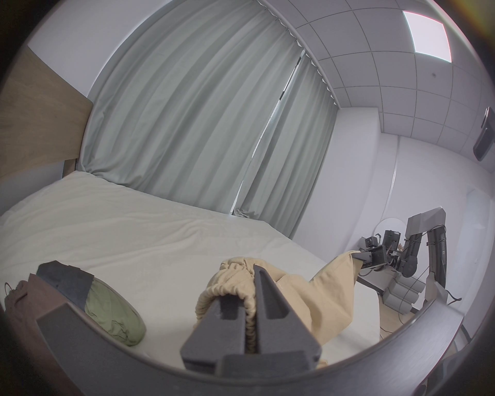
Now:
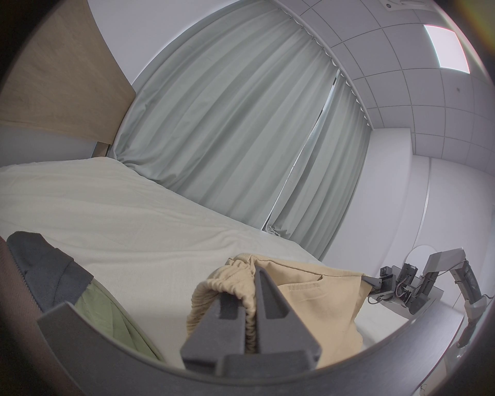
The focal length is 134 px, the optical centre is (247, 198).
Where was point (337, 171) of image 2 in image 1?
[301, 151]
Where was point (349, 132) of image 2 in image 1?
[314, 112]
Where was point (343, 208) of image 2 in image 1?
[310, 185]
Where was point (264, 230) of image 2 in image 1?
[232, 214]
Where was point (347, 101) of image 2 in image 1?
[312, 82]
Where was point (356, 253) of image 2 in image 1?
[324, 226]
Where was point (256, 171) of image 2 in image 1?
[217, 160]
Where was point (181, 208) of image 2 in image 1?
[149, 208]
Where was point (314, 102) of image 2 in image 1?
[275, 85]
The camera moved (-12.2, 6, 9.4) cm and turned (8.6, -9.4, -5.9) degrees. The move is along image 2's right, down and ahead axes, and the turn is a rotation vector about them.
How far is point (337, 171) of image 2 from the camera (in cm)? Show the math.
In image 1: (301, 151)
Lens distortion: too large to triangulate
Estimated depth ≈ 158.6 cm
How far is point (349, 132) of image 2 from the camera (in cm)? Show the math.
In image 1: (314, 112)
Lens distortion: too large to triangulate
Estimated depth ≈ 153.7 cm
